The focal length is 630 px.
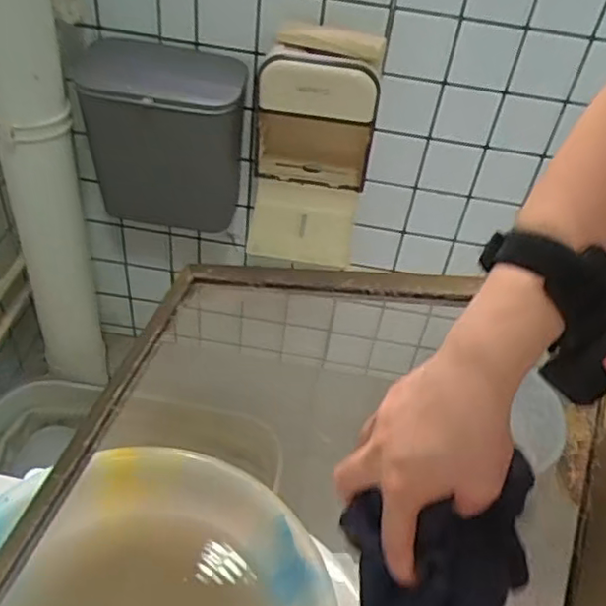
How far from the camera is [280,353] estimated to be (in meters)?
1.421

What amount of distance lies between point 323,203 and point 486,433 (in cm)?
74.4

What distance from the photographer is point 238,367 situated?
4.722ft

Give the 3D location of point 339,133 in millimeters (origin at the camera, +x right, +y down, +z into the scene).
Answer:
(56, -257, 954)

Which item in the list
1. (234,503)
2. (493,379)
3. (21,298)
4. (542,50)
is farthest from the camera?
(21,298)

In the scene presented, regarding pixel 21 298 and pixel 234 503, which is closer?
pixel 234 503

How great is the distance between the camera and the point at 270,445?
115.1 cm

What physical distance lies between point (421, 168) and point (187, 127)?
40.3 centimetres

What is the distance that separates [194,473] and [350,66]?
1.859 feet

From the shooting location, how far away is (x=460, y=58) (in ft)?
3.112

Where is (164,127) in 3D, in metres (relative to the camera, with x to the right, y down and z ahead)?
(-0.202, -0.257, 0.922)

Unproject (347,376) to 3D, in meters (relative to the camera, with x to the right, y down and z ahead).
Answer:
(0.102, 0.167, 1.431)

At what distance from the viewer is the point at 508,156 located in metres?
1.051

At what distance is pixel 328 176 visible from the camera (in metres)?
1.034

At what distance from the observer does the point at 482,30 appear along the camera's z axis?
91.6cm

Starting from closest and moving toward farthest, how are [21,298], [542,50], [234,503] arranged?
[234,503], [542,50], [21,298]

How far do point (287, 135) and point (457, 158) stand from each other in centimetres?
29.7

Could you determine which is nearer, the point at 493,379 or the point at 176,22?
the point at 493,379

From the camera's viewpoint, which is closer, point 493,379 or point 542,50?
point 493,379

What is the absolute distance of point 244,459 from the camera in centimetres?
116.3

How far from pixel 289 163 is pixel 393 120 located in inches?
7.22

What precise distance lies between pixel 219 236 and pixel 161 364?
1.252 feet

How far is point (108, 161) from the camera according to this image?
0.990 m
